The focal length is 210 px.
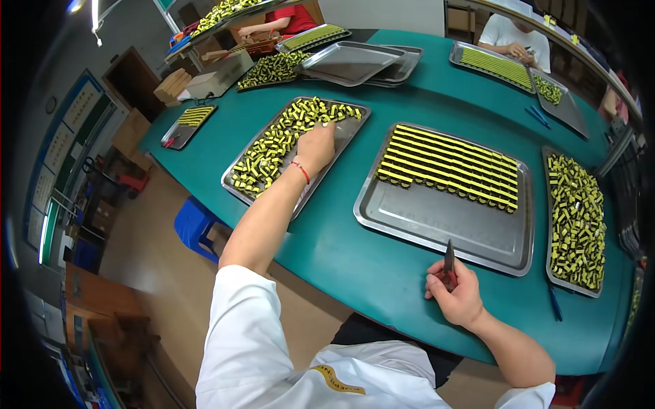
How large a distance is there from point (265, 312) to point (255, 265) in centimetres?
8.3

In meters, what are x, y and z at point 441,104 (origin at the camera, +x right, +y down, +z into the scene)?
(0.359, -0.322, 0.570)

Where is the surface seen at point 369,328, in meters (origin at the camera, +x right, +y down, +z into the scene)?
(0.091, 0.311, 0.447)

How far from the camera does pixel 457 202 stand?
37.7 cm

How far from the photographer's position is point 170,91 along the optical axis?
0.961 meters

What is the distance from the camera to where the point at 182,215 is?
3.393ft

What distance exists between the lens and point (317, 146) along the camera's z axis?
41.6 cm

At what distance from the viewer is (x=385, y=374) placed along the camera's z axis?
11.71 inches

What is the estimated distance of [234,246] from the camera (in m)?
0.287

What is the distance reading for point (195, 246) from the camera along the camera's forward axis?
953mm

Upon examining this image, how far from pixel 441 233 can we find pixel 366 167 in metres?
0.223

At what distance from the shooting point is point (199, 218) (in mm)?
974

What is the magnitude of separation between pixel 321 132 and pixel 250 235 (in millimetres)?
261

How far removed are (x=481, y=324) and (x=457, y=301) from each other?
0.067 m

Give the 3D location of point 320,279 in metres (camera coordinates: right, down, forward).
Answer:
(-0.022, 0.140, 0.362)

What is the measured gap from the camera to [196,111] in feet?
2.788

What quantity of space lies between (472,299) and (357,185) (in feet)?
1.041
